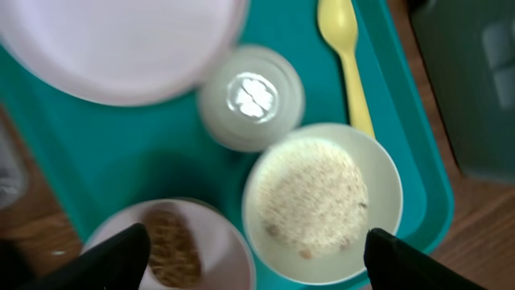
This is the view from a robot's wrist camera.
<question>What movement along the gripper's own three axes takes its tips to the yellow spoon at (336, 16)? Answer in cm.</question>
<answer>right 6.4, up 7.3 and forward 16.7</answer>
<question>What is the white plate at (122, 51)'s position relative to the fingertips, in the tool frame? Answer in cm.</question>
<answer>left 10.8, up 4.8 and forward 14.8</answer>
<question>What is the forward (approach-axis) distance from the jaw tips to the white bowl at (330, 269)? Answer in cm. Number only.</question>
<answer>7.5</answer>
